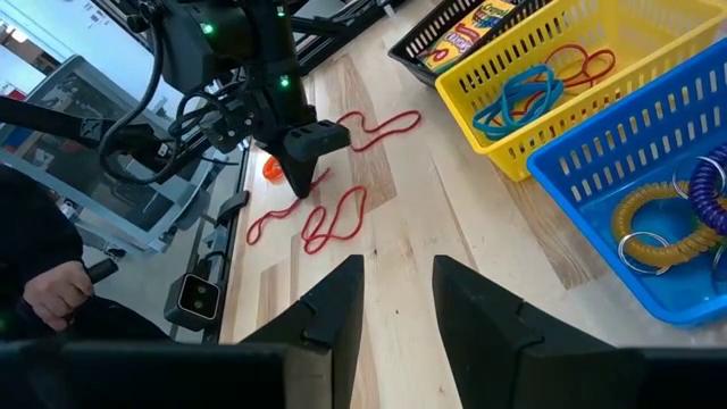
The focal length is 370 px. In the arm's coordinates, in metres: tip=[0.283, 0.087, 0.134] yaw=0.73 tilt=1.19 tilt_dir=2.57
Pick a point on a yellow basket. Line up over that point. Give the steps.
Yellow basket: at (654, 32)
Spot straight below the gripper: (538, 394)
Offset right in the picture: about 0.151 m
Offset up in the picture: about 0.203 m
Picture right, in the arm's axes = (cos(yaw), sin(yaw)) = (cos(0.73), sin(0.73)) = (0.745, 0.667)
Picture up, in the arm's axes = (-sin(yaw), cos(yaw)) = (-0.667, 0.745)
Move = offset right * picture right + offset up * picture up = 0.151 * (0.745, 0.667) + 0.203 * (-0.667, 0.745) = (-0.023, 0.252) m
Goal = tip + move = (0.283, 0.087) + (-0.023, 0.252) = (0.260, 0.339) m
Length of the move = sqrt((-0.023)^2 + 0.252^2) = 0.253 m
Lined up to begin with (within 0.02 m)? 0.253 >= 0.02, so no
